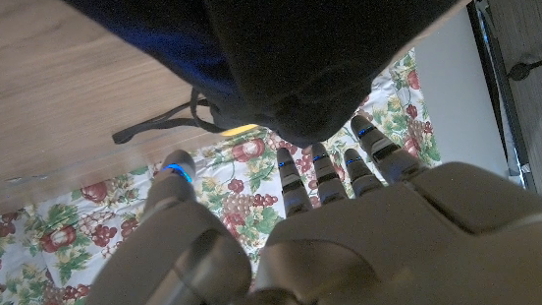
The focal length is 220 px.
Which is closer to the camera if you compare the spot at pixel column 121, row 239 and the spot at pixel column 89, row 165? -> spot at pixel column 89, row 165
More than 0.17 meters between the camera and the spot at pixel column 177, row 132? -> yes
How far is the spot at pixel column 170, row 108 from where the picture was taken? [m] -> 0.278
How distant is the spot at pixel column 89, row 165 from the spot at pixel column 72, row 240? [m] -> 0.388
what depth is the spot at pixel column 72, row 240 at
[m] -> 0.659
